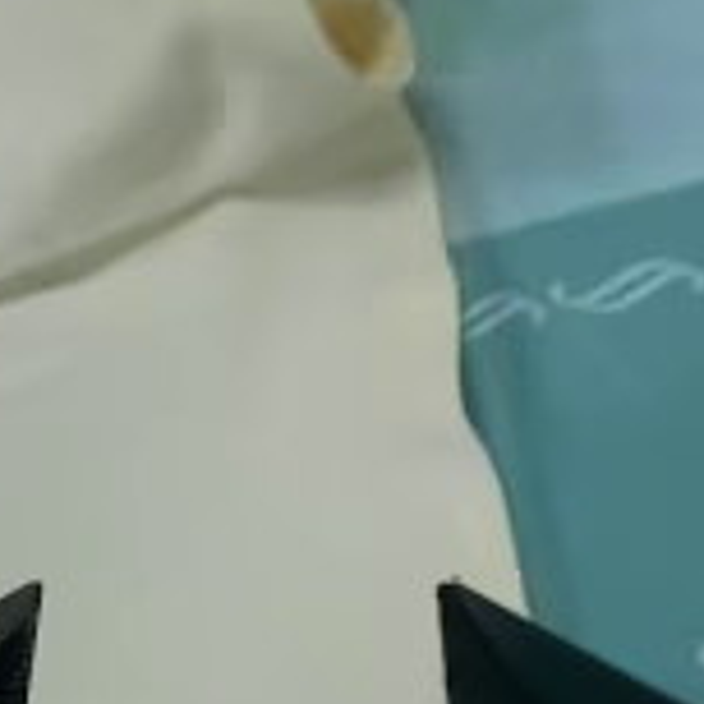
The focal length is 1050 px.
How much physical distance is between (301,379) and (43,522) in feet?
0.377

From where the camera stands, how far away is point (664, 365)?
9.57 inches

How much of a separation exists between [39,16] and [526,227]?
148 millimetres

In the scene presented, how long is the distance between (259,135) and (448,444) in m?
0.092

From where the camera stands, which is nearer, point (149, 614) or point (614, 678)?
point (614, 678)

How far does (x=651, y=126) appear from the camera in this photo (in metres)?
0.233

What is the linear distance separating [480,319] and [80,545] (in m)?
0.158

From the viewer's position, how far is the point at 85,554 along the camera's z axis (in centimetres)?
33.5

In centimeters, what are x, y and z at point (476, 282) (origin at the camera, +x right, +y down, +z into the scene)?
(2.9, -1.6, 25.7)

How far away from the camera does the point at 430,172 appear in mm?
256

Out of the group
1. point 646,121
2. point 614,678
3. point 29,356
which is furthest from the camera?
point 29,356

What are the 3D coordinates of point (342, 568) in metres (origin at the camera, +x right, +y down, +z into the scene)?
(-0.003, 0.060, 0.293)

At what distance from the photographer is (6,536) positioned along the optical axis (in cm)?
34.9

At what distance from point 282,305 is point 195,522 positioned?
7.6 cm

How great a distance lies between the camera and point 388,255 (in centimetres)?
26.5

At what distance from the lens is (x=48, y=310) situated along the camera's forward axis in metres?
0.318

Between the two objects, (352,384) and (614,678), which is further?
(352,384)

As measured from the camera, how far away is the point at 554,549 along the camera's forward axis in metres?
0.265

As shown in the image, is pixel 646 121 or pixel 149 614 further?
pixel 149 614

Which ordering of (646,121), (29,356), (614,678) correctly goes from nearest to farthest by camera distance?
(614,678)
(646,121)
(29,356)

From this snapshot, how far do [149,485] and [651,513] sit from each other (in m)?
0.146

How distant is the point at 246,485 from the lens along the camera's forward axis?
0.988ft

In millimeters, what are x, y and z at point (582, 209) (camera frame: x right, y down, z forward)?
(50, -31, 243)
